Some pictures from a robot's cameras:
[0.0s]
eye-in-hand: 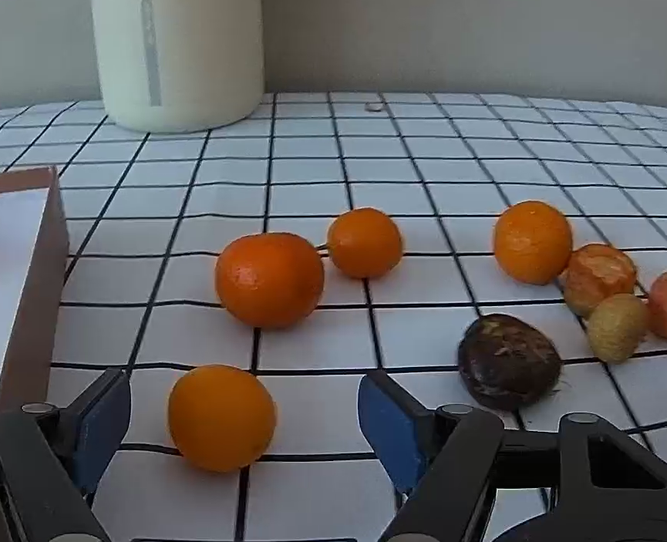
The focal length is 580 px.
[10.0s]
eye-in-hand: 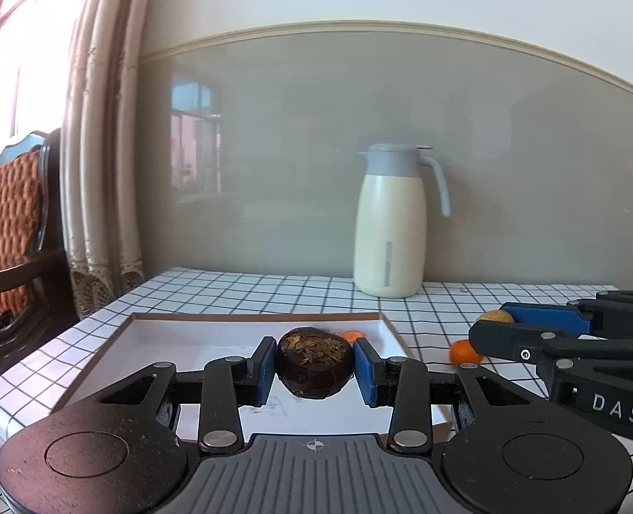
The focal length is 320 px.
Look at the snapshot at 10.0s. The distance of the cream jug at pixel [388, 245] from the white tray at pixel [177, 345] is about 37 centimeters.
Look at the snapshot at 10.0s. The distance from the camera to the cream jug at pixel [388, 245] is 55 centimeters.
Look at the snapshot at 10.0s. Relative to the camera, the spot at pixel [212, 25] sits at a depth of 62 centimeters.
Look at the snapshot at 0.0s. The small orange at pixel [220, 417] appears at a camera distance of 16 centimeters.
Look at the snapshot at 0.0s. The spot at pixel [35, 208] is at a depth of 25 centimeters.
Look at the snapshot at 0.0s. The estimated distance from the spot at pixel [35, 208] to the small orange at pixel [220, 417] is 16 centimeters.
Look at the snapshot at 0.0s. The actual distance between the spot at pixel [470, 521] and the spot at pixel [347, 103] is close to 45 centimeters.
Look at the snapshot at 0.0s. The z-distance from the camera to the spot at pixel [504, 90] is 54 centimeters.
